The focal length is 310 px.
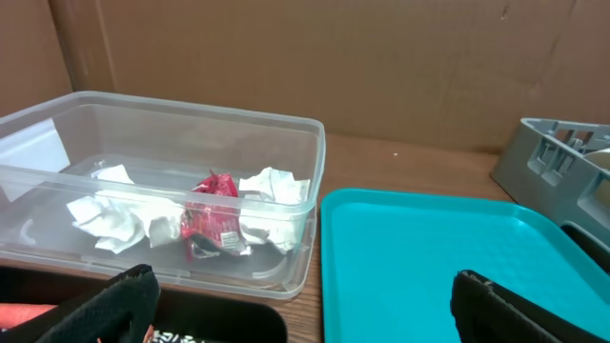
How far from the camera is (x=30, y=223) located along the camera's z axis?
0.934ft

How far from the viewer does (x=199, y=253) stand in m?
0.279

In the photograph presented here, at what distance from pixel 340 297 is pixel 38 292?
0.799ft

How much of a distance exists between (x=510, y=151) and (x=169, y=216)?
501 millimetres

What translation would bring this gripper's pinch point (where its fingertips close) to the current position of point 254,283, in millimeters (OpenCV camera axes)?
(-46, 69, 192)

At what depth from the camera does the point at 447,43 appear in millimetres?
517

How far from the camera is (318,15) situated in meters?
0.518

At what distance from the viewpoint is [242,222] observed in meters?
0.266

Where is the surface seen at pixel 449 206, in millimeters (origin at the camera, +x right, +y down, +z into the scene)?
(195, 46, 419)

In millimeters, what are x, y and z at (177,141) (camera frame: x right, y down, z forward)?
(-173, -42, 415)

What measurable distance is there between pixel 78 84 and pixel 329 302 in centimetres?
69.0

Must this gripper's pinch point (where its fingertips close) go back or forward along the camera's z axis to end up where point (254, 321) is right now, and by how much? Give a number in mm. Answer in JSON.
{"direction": "forward", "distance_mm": 127}

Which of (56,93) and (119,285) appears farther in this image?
(56,93)

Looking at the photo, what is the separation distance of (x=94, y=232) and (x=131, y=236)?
0.034m

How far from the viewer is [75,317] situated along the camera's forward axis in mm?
63

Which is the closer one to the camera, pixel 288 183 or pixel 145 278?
pixel 145 278

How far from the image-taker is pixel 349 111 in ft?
1.961

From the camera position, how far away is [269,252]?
0.293 meters

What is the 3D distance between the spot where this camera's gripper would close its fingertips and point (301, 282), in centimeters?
21.1

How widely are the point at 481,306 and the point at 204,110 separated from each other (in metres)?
0.363

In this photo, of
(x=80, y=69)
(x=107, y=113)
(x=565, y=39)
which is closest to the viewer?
(x=107, y=113)

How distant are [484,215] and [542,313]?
0.401 meters

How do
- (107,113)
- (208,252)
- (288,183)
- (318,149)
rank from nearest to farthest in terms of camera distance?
(208,252), (318,149), (288,183), (107,113)

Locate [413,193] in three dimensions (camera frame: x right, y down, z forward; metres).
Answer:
(0.145, 0.029, 0.420)

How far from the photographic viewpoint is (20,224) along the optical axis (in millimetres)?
285

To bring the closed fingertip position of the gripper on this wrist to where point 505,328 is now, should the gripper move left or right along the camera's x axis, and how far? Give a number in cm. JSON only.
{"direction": "right", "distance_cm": 4.8}
